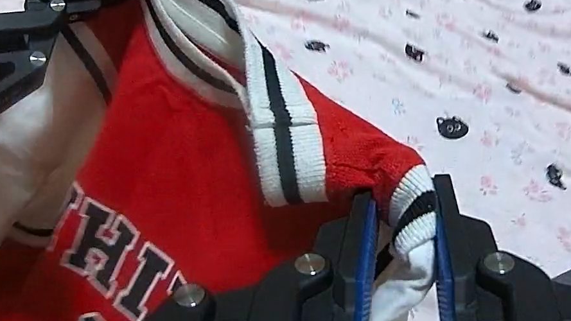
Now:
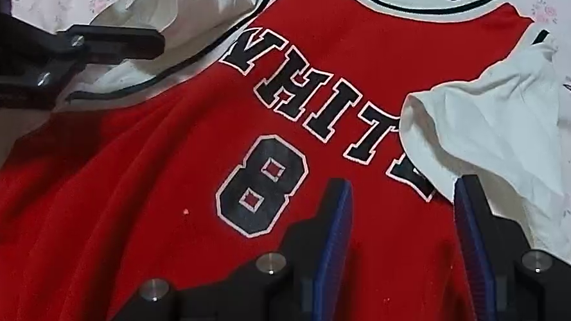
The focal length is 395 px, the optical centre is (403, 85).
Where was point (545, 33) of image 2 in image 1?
hidden
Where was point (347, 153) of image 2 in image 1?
hidden
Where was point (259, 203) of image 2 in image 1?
out of view
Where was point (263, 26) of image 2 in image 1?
hidden
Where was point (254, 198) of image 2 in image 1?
out of view
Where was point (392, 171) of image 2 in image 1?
out of view
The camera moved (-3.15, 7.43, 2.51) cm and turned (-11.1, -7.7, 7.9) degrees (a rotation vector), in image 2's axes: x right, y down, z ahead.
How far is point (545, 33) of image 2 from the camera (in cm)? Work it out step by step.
In image 1: hidden, so can't triangulate
Estimated depth ≈ 26.5 cm
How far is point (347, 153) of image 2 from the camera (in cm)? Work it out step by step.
In image 1: hidden, so can't triangulate
Estimated depth ≈ 19.2 cm
